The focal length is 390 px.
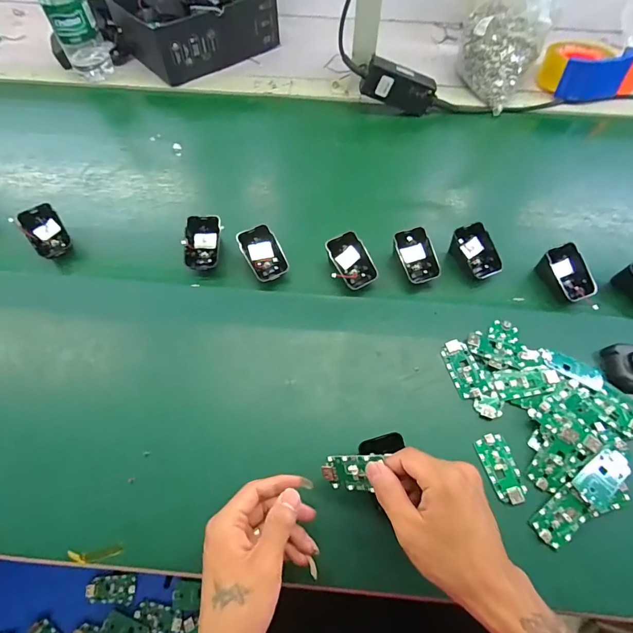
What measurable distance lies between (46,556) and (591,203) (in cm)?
77.2

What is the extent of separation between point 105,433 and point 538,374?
1.536 ft

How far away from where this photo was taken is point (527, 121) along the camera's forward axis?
66.8 cm

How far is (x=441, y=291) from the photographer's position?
0.50 meters

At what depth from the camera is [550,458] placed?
0.39m

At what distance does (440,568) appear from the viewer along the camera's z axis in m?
0.28

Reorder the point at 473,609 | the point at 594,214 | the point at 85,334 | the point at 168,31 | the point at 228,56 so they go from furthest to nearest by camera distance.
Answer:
the point at 228,56 → the point at 168,31 → the point at 594,214 → the point at 85,334 → the point at 473,609

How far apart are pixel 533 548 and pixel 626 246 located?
0.42m

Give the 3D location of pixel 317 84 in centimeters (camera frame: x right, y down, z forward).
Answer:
(0.2, -40.8, 69.4)

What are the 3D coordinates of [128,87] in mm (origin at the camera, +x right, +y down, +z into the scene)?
(-336, -409, 705)

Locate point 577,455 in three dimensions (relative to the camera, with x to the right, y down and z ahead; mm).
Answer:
(256, 137, 388)

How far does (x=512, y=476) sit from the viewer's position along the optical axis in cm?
38.8

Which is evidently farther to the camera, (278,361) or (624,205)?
(624,205)

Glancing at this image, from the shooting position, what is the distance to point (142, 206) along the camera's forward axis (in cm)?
55.6

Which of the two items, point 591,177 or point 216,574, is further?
point 591,177

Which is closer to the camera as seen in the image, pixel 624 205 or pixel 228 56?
pixel 624 205

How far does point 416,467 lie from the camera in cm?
30.6

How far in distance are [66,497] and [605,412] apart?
0.55m

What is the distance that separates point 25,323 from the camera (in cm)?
47.3

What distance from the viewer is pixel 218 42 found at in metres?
0.69

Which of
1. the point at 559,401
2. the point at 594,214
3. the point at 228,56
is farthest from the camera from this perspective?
the point at 228,56

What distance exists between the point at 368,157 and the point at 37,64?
63.6 cm
